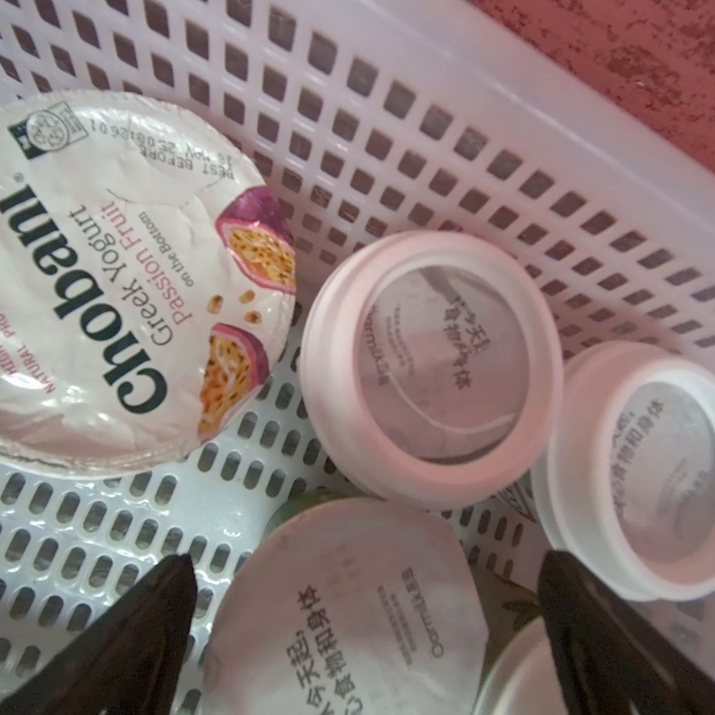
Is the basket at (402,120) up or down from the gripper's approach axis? up
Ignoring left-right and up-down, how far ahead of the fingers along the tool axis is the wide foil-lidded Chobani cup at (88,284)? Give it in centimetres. 3.8 centimetres
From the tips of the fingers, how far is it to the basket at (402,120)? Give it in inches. 4.2 inches
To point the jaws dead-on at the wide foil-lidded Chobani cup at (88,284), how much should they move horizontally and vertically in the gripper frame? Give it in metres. 0.072 metres to the left, then 0.055 metres up
